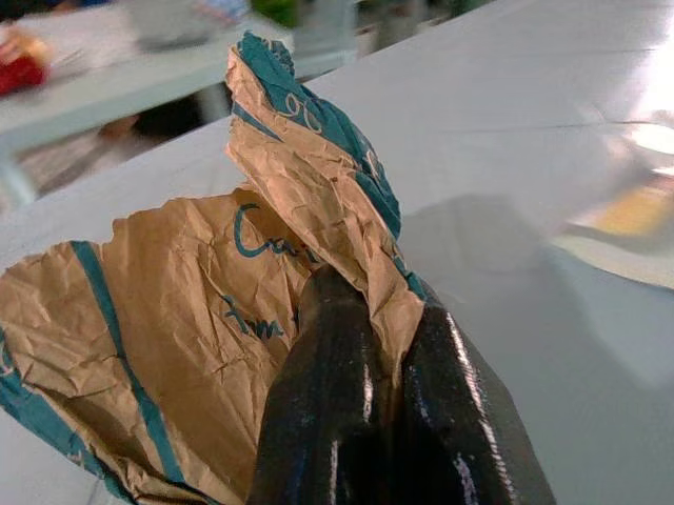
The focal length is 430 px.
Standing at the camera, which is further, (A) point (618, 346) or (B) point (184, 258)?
(A) point (618, 346)

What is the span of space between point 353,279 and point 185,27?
1.132 meters

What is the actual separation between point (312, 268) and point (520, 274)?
4.43 inches

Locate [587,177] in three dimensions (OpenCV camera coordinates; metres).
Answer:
(0.139, -0.042, 0.237)

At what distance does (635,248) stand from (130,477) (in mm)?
215

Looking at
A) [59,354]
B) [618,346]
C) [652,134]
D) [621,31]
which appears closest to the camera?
[59,354]

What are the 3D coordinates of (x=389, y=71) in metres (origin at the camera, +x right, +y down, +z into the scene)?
(0.040, -0.141, 0.332)

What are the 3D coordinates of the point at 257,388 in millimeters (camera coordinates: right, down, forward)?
(-18, 31, 97)

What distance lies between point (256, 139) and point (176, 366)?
0.188 ft

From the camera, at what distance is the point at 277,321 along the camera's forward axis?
10.5cm

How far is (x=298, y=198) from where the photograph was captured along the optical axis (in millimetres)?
92

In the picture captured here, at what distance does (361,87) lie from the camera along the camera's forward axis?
1.015ft

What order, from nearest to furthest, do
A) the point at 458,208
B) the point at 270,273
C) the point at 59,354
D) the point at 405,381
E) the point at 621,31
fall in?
1. the point at 405,381
2. the point at 59,354
3. the point at 270,273
4. the point at 458,208
5. the point at 621,31

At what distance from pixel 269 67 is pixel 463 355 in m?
0.086

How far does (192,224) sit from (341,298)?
0.231 feet

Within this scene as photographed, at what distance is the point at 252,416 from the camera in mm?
93

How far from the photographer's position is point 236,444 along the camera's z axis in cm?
8.7

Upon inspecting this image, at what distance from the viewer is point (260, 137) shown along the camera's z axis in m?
0.105

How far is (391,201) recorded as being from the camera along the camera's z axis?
95 millimetres

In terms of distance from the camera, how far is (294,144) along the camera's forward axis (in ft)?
0.330

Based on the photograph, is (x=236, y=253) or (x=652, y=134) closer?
(x=236, y=253)

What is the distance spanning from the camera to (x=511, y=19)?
433 millimetres
